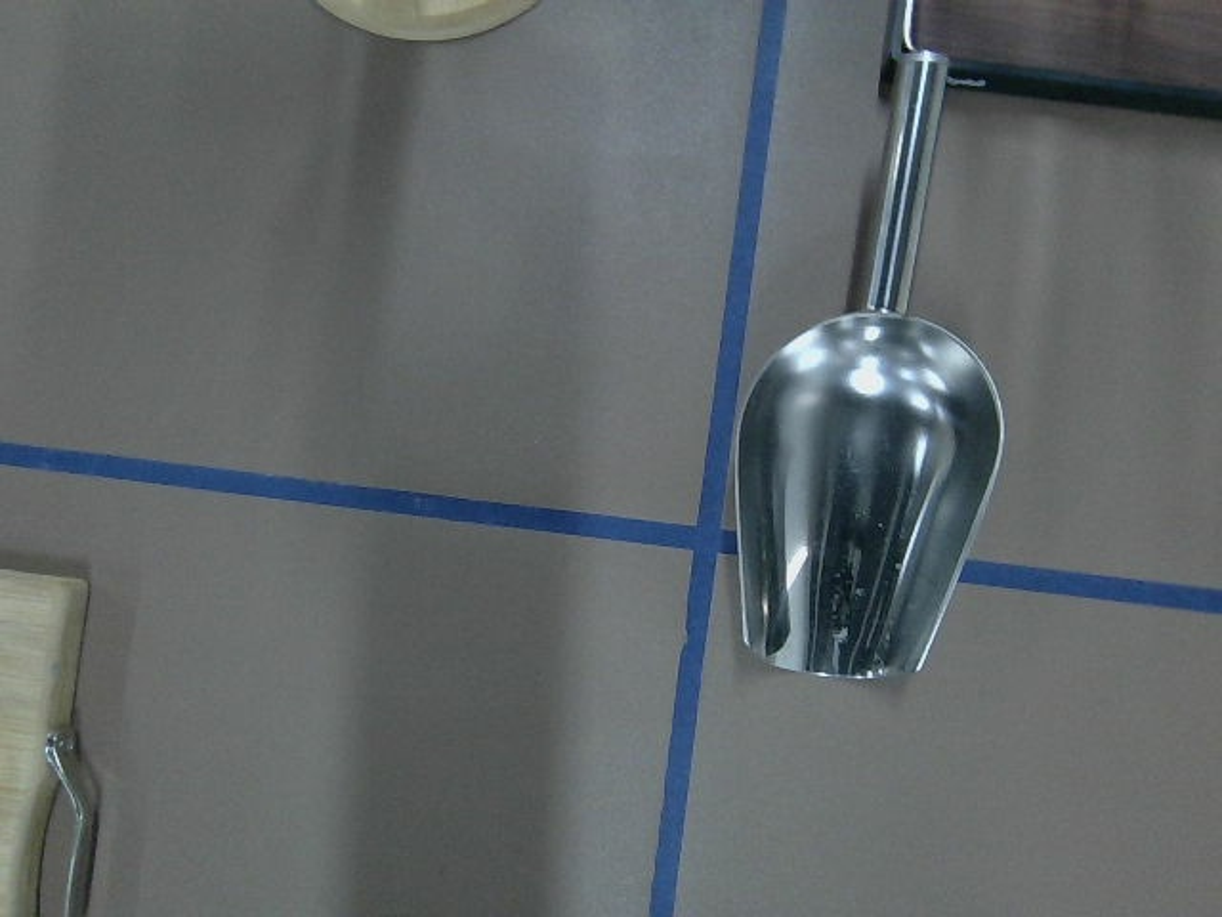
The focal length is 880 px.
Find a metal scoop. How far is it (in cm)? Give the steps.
Location: (871, 419)
Edges: (797, 340), (1000, 408)
Span in pixels = sqrt((1000 - 797)^2 + (408 - 340)^2) = 214 px
True span ≈ 7.6 cm
Depth = focal length * true span / span in pixels = 880 * 7.6 / 214 = 31.3 cm
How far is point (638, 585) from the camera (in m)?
0.368
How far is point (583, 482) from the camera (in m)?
0.371
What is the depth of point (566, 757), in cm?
36.7
